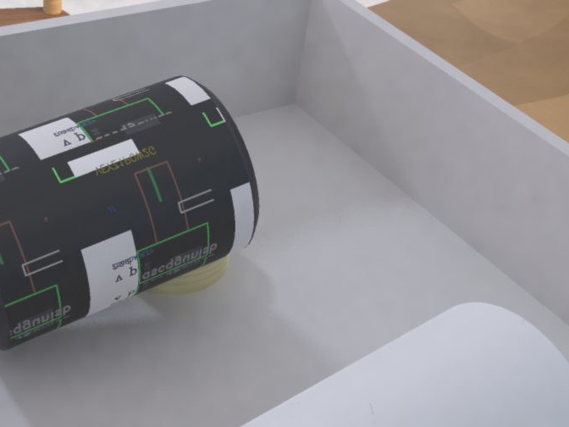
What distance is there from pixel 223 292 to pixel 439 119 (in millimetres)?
136

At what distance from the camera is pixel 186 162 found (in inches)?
16.18

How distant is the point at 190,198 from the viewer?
0.412 meters

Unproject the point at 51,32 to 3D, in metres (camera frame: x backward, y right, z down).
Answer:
(-0.509, -0.105, -0.082)

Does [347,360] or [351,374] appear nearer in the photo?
[351,374]

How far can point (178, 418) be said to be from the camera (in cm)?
42.0

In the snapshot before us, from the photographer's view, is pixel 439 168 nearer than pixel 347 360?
No

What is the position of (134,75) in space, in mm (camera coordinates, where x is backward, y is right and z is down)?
(-551, -73, -67)

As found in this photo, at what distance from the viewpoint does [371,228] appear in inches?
21.22

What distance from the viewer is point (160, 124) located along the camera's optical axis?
41.4 centimetres

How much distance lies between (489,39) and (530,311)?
0.939 feet

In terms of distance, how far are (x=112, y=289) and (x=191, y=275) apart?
2.70 inches

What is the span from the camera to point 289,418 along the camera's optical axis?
0.327 m

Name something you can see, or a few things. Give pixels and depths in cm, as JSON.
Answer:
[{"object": "can", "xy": [90, 208], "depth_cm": 39.5}]

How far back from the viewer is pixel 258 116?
611 mm

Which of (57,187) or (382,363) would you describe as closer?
(382,363)

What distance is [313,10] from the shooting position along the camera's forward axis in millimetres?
593

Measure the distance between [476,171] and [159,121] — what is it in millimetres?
173
